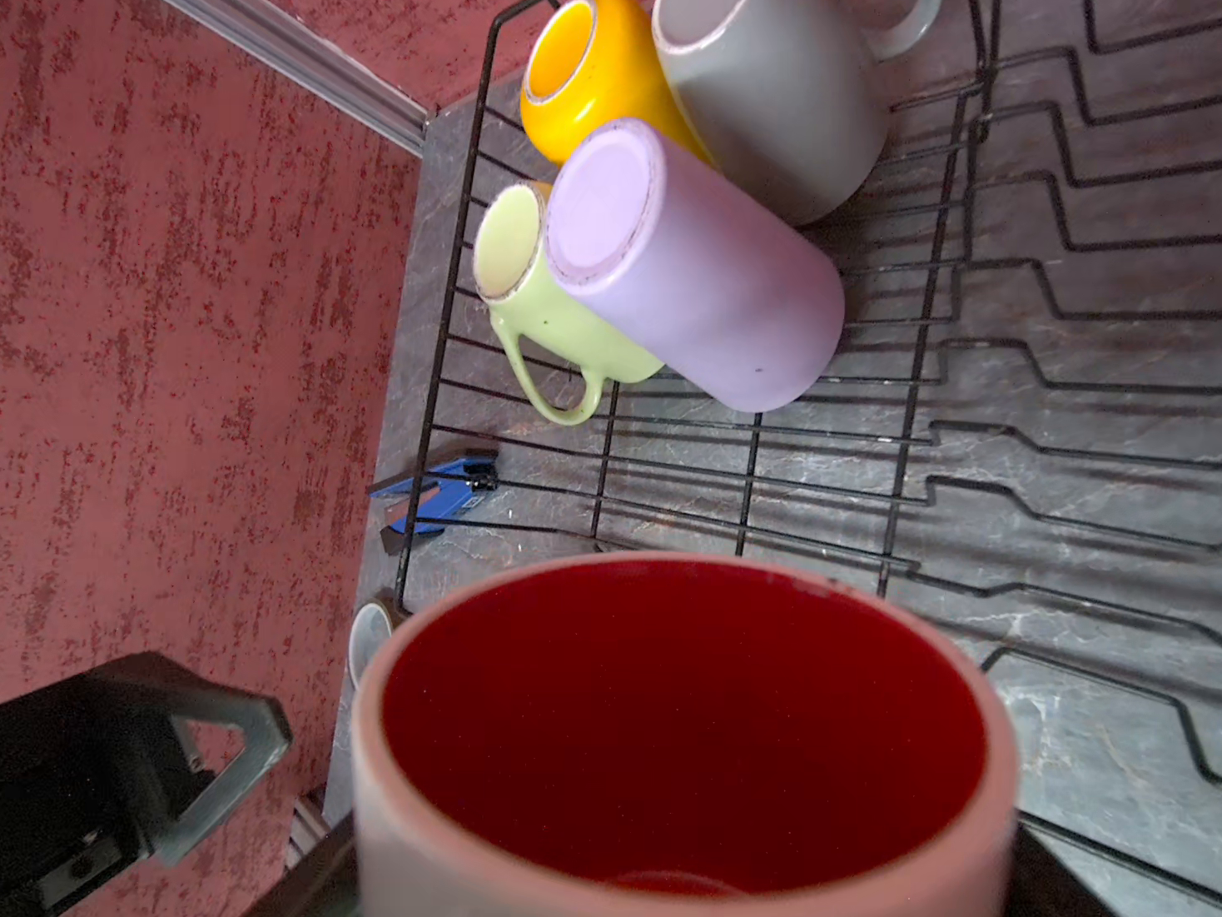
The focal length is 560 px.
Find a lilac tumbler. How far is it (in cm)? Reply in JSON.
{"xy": [679, 261], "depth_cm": 19.5}
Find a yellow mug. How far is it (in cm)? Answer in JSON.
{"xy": [534, 309], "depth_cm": 27.6}
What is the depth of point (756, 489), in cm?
32.1
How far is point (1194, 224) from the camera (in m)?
0.218
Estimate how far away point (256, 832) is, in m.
0.612
